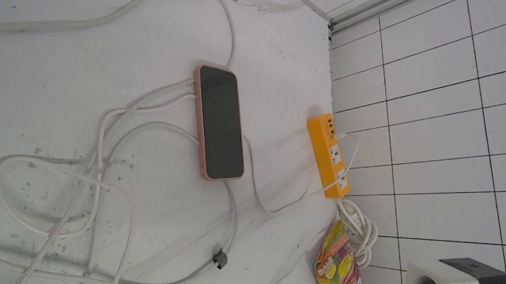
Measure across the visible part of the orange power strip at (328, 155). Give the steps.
Real span ~ 15.4 cm
Edges: (318, 116), (339, 197)
Span in pixels = sqrt((339 - 318)**2 + (197 - 116)**2) = 84 px
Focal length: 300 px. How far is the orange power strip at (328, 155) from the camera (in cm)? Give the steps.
Depth = focal length * real span / span in pixels = 300 * 15.4 / 84 = 55.0 cm
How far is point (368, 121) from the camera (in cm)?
68.8
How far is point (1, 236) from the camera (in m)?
0.252
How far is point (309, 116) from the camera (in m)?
0.616
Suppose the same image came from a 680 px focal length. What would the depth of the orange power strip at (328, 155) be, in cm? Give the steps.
Depth = focal length * real span / span in pixels = 680 * 15.4 / 84 = 124.7 cm
